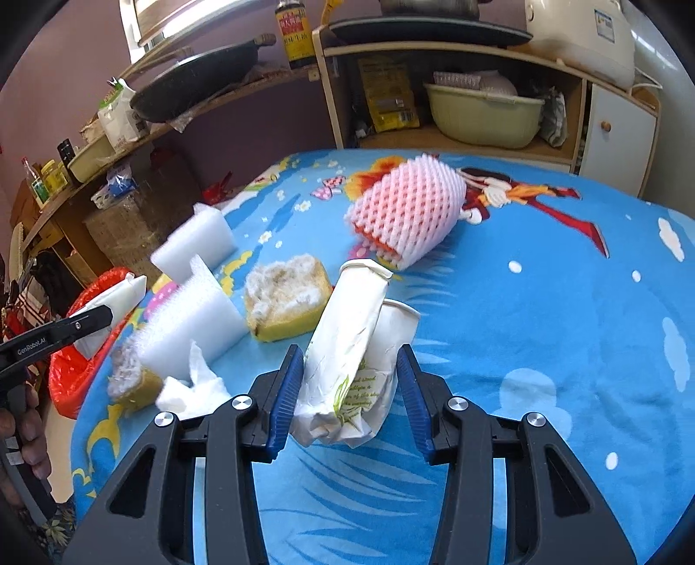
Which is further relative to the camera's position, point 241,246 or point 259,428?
point 241,246

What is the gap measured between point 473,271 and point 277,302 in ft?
0.506

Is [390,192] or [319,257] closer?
[390,192]

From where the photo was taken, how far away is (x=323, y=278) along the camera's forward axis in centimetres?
19.0

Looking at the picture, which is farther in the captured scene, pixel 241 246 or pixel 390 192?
pixel 241 246

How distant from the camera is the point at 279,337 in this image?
18.5cm

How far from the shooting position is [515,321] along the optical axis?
0.166m

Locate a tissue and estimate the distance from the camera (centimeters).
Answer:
(191, 391), 12.9 centimeters

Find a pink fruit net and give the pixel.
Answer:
(408, 209)

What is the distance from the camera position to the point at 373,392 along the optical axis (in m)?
0.108

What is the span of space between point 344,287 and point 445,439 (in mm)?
81

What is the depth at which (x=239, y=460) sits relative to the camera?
0.167 feet

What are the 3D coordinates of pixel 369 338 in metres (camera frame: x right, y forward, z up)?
(0.008, 0.105, -0.020)

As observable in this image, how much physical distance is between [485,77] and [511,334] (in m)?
0.487

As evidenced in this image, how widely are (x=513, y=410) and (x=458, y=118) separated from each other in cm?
47.6

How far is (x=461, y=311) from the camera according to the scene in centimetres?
18.2

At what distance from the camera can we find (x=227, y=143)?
71.3cm

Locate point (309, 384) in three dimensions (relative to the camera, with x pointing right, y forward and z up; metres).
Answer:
(-0.017, 0.105, -0.040)

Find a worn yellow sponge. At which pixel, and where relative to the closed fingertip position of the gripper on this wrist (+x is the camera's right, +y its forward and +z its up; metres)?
[285, 300], offset (-0.045, 0.049, 0.028)

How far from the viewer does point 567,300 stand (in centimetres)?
16.6
